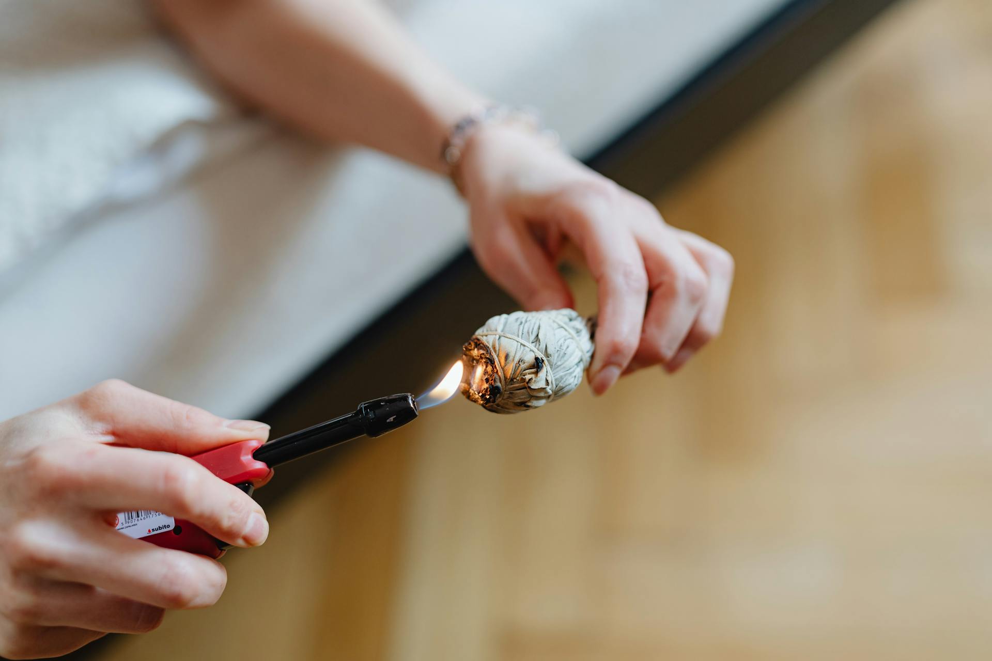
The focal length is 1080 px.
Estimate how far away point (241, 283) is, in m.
0.495
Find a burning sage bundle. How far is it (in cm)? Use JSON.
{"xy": [527, 359], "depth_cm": 37.5}
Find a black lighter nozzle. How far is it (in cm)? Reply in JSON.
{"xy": [341, 428], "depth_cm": 33.7}
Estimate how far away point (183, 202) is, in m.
0.480
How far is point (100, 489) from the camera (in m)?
0.316
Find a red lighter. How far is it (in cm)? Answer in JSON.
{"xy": [279, 452], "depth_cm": 34.0}
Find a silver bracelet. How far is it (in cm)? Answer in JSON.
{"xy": [487, 120], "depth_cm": 49.9}
